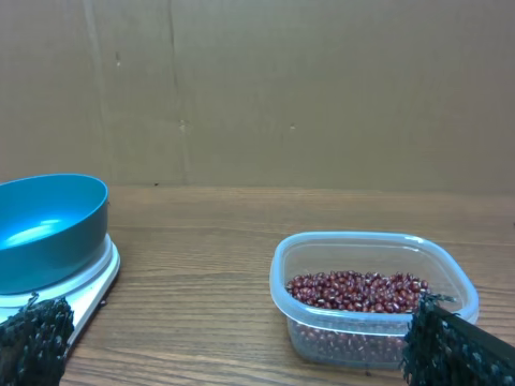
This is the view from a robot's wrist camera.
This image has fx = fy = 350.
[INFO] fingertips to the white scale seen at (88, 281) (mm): 315
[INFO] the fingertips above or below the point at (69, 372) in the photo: above
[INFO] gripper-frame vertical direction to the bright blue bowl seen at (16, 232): down
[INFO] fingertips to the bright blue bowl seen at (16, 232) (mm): 417
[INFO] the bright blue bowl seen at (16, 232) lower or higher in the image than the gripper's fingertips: higher
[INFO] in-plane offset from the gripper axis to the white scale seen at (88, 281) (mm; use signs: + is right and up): (-162, -163)
